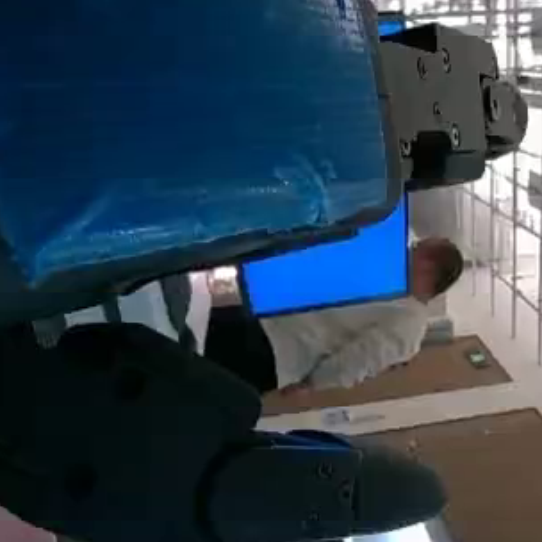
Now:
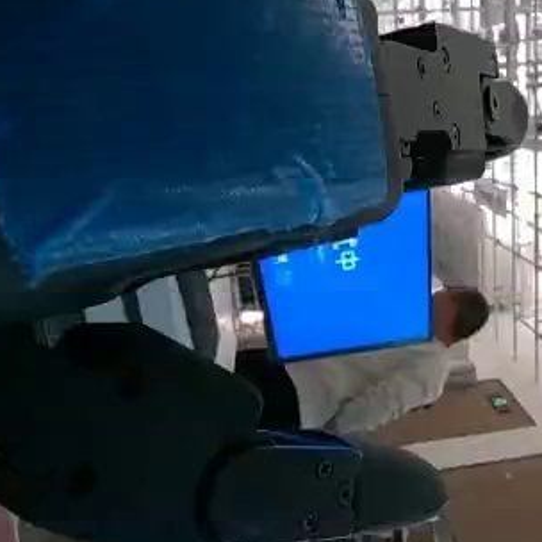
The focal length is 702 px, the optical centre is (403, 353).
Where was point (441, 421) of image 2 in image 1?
[418, 377]
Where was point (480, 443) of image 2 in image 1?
[457, 399]
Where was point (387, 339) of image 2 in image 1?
[364, 294]
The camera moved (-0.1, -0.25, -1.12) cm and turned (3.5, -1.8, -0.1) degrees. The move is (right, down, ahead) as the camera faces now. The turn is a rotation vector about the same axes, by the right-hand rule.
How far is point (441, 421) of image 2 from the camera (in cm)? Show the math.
Match in image 1: (418, 377)
Lens distortion: small
With the camera's turn undone = (418, 377) rotated by (-3.5, 1.8, 0.1) degrees = (440, 420)
Shift in x = 440 − 441 = -1 px, too small to triangulate
Depth by eye ≈ 398.7 cm
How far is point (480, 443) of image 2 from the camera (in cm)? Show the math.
Match in image 1: (457, 399)
Lens distortion: small
With the camera's turn undone = (457, 399) rotated by (-3.5, 1.8, 0.1) degrees = (480, 443)
Shift in x = 480 − 480 = 0 px, too small to triangulate
Depth by eye ≈ 373.9 cm
